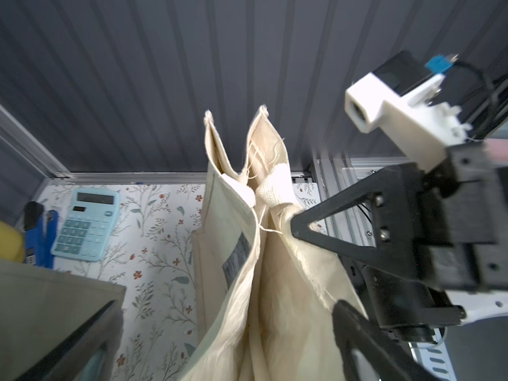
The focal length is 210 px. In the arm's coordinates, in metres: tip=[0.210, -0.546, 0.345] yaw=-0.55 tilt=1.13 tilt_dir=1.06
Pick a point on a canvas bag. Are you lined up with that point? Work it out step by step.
Canvas bag: at (299, 282)
Going straight down, the gripper lands at: (245, 351)
Error right in the image ~ 0.055 m
Error up in the image ~ 0.036 m
Image right, in the arm's axes = (cos(yaw), sin(yaw)) = (cos(-0.55), sin(-0.55)) = (0.853, -0.523)
Image up, in the arm's axes = (-sin(yaw), cos(yaw)) = (0.523, 0.853)
Move = error right * image right + error up * image up = 0.055 * (0.853, -0.523) + 0.036 * (0.523, 0.853) = (0.066, 0.002) m
Target = tip + move = (0.210, -0.546) + (0.066, 0.002) = (0.276, -0.544) m
Distance to move = sqrt(0.066**2 + 0.002**2) = 0.066 m
Lined up (within 0.02 m)? 0.066 >= 0.02, so no
